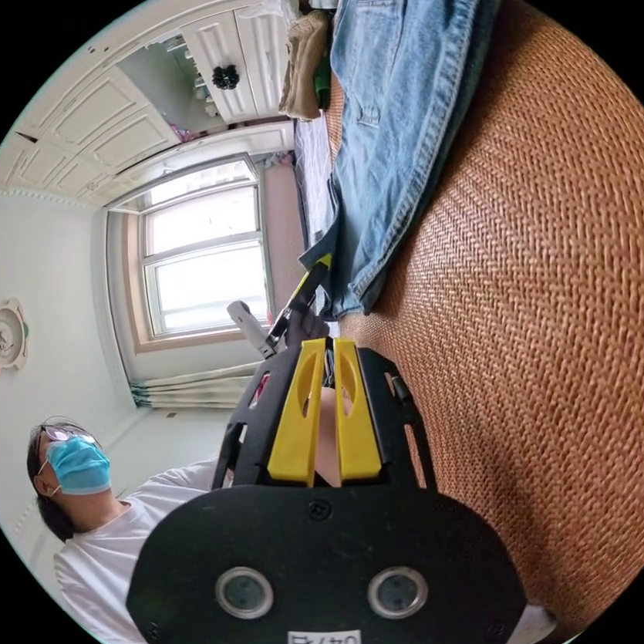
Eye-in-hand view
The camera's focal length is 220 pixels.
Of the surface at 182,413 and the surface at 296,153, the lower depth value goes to the surface at 296,153.
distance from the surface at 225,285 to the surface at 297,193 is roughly 1.33 meters
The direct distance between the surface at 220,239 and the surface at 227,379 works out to 1.57 meters.
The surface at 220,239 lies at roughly 2.35 meters from the camera.
